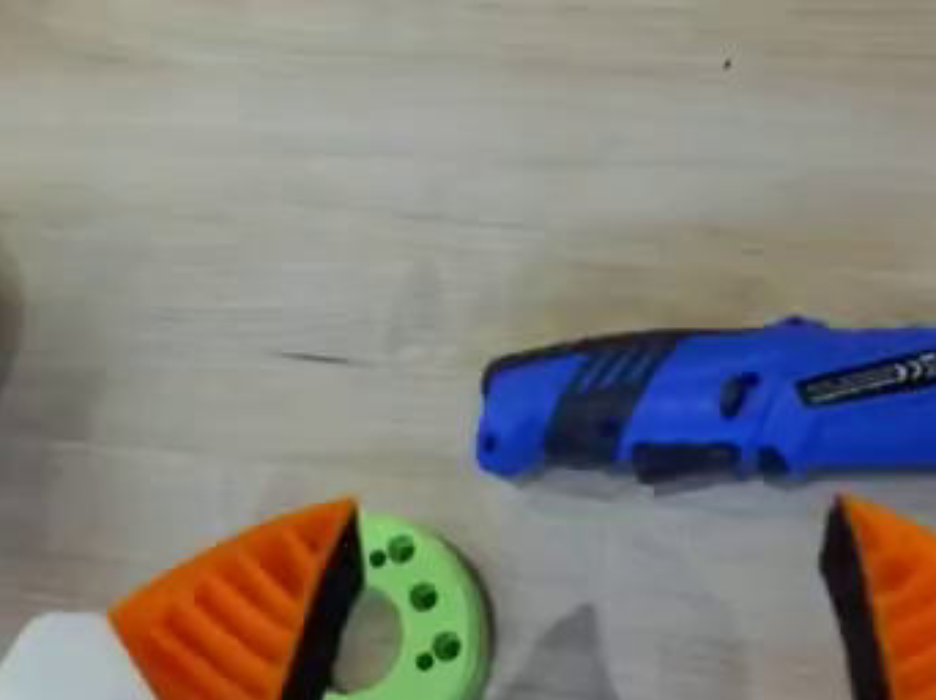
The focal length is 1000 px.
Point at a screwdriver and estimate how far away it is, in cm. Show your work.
Location: (797, 397)
Edges: (828, 327), (833, 469)
Apparent size = √((833 - 828)² + (469 - 327)²) = 142 px
Physical size ≈ 4.7 cm
Depth = focal length · physical size / apparent size = 1000 · 4.7 / 142 = 33.1 cm
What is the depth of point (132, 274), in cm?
42.8
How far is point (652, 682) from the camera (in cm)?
34.0
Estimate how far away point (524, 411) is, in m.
0.339
